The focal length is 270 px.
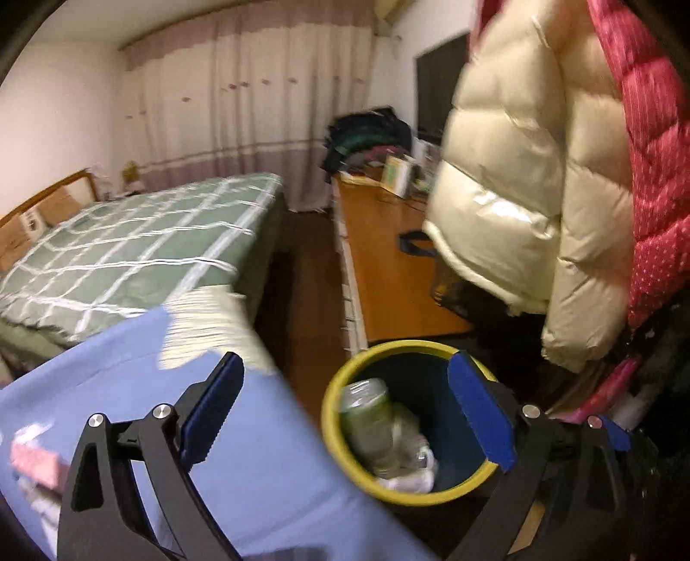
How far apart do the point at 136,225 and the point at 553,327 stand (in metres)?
1.81

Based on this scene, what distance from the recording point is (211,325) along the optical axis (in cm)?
30.8

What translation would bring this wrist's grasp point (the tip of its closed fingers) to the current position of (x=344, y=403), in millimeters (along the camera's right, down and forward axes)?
(2, 108, 167)

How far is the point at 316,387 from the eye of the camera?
1.21 m

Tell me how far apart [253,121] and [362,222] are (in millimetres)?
2110

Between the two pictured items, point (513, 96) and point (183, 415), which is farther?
point (513, 96)

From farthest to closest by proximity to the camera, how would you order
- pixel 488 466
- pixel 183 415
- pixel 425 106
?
pixel 425 106, pixel 488 466, pixel 183 415

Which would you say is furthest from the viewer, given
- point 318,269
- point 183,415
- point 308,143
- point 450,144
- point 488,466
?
point 308,143

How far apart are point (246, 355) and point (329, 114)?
9.078 ft

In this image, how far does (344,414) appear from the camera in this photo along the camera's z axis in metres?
0.29

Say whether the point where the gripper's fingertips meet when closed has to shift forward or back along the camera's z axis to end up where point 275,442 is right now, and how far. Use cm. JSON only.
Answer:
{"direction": "forward", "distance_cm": 7.5}

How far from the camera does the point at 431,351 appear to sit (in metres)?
0.37

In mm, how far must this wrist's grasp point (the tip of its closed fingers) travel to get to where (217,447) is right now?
175

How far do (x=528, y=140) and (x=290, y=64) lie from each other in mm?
2835

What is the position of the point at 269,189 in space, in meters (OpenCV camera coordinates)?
(-0.476, -0.622, 1.604)

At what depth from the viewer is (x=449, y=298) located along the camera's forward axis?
2.001 feet

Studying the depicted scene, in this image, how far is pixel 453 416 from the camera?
0.38 metres

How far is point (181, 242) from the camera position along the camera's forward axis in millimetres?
946

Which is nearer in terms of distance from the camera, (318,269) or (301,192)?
(318,269)

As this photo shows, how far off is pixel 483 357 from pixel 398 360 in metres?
0.25

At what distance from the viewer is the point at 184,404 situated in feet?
0.23

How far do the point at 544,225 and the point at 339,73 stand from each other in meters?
2.87

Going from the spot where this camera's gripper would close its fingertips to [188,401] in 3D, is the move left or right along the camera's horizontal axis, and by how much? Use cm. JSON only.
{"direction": "left", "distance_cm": 5.1}

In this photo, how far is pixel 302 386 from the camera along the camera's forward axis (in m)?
1.21

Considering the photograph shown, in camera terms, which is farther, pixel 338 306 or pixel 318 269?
pixel 318 269

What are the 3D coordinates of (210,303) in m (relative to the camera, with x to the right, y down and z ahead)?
(-0.182, 0.026, 0.335)

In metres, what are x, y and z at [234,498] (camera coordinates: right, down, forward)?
(-0.091, 0.179, 0.155)
